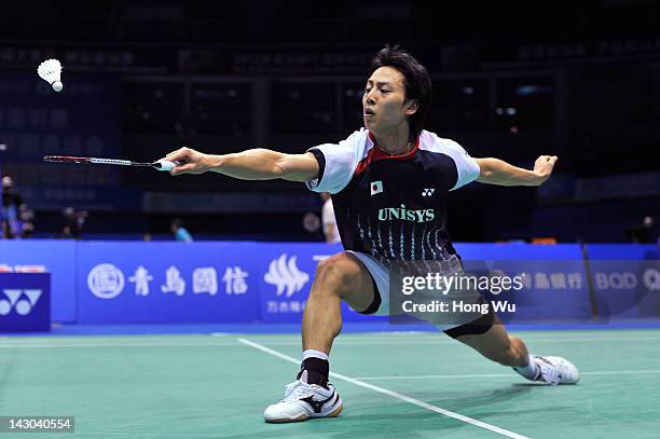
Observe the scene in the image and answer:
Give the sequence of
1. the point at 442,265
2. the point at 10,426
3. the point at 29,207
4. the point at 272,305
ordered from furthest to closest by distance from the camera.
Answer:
1. the point at 29,207
2. the point at 272,305
3. the point at 442,265
4. the point at 10,426

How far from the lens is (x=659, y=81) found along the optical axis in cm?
2602

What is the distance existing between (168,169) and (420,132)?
162cm

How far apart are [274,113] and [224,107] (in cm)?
152

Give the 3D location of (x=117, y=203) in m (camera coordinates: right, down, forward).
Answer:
(-5.82, -0.44, 25.75)

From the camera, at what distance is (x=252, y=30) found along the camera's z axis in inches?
1137

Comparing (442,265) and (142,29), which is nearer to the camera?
(442,265)

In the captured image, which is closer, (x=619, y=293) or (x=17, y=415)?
(x=17, y=415)

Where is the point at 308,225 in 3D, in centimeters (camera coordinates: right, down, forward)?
(-56, 17, 2520)

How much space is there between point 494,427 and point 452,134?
24542 millimetres

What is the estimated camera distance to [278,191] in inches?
1112

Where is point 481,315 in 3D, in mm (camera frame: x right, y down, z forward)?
(754, 478, 4695)

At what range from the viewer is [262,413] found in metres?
4.34

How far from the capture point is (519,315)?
11.7m

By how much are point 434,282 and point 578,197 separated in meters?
22.2

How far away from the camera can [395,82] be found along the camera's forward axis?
4449 millimetres

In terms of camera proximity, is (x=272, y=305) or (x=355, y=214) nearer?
(x=355, y=214)

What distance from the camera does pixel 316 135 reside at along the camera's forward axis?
2791cm

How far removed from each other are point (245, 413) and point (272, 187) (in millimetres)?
24020

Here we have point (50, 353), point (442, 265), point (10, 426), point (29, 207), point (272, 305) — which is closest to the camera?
point (10, 426)

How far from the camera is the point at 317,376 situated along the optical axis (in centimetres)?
412

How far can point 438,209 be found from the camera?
4566mm

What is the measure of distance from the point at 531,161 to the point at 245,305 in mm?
17267
